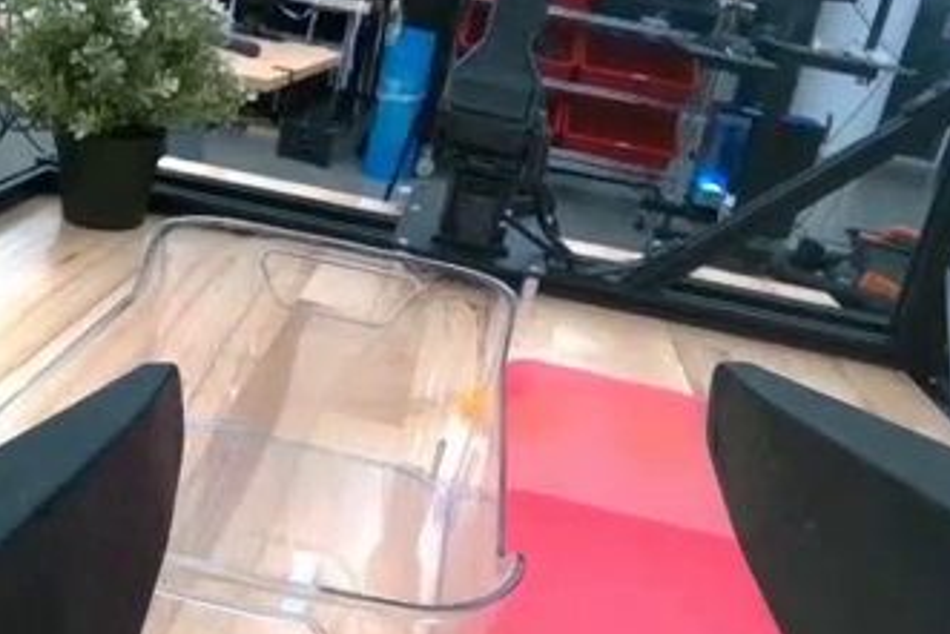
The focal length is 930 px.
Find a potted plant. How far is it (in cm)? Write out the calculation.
Position in the image: (110, 70)
Endpoints: (37, 127), (207, 5)
Span in pixels = √((207 − 37)² + (127 − 5)²) = 209 px
Physical span ≈ 15.4 cm
Distance from the camera = focal length × physical span ÷ span in pixels = 930 × 15.4 ÷ 209 = 68.5 cm
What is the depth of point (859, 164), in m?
0.714
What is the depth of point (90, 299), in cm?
61.2
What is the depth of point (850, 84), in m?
3.455
